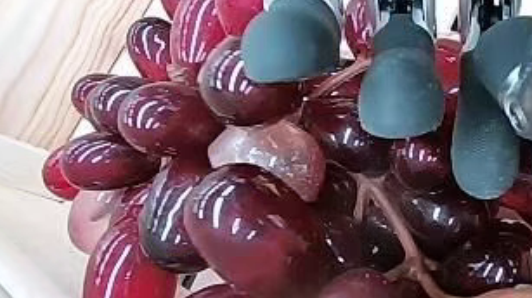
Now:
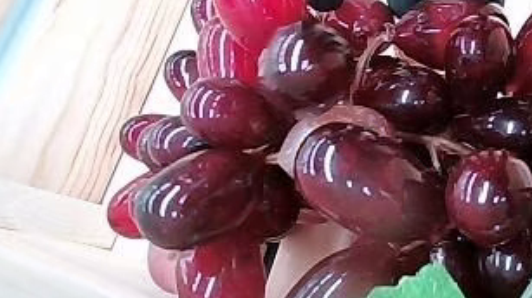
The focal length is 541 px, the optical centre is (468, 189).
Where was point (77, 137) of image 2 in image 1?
[42, 84]
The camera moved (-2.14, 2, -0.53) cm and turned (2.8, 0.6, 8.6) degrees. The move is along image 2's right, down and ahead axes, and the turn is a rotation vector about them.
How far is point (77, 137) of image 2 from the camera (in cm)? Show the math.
Same point in image 1: (42, 84)
Lens distortion: small
With the camera's turn undone = (42, 84) rotated by (-2.8, -0.6, -8.6) degrees = (26, 176)
Disparity in x = 26 - 77 = -51 px
Pixels from centre = 26 - 468 = -442 px
Depth = (focal length * move right - pixels from centre * move ahead) / disparity = (541 * (-2.14) - (-442) * (-0.53)) / (-51) = (-1157.74 - 234.26) / (-51) = -1392 / (-51) = 27.3 cm
